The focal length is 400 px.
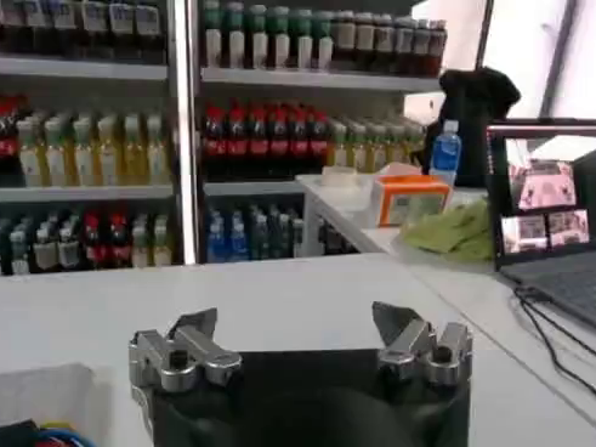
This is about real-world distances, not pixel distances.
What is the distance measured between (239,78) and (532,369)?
1.110m

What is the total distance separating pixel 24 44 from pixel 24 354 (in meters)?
1.086

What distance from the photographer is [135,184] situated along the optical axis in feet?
4.172

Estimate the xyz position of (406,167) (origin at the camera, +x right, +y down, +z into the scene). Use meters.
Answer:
(0.240, -0.125, 0.903)

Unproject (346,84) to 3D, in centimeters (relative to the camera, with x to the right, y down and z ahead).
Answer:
(16.2, -46.6, 136.2)

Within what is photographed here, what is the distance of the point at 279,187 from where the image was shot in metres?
1.368

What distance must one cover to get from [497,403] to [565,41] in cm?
255.3

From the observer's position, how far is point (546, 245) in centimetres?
69.3

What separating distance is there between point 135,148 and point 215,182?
26.7 centimetres

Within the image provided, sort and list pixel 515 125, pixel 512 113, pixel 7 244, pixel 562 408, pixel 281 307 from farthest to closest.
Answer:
1. pixel 512 113
2. pixel 7 244
3. pixel 515 125
4. pixel 281 307
5. pixel 562 408

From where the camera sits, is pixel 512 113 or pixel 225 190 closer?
pixel 225 190

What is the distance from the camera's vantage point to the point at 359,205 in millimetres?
978

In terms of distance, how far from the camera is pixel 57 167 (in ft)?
3.905

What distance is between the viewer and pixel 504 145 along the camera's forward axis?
0.675 meters

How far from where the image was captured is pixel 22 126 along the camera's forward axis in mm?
1147

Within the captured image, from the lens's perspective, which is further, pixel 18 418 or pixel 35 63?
pixel 35 63

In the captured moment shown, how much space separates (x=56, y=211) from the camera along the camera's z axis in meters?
1.402

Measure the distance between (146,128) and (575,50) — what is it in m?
2.351

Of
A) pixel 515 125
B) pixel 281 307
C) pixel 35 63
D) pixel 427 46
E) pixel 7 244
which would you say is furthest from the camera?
pixel 427 46

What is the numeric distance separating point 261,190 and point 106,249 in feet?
1.788

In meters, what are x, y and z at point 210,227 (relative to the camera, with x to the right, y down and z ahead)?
(-0.304, 0.015, 1.388)

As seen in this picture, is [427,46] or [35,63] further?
[427,46]

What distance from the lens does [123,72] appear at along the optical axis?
1.167m
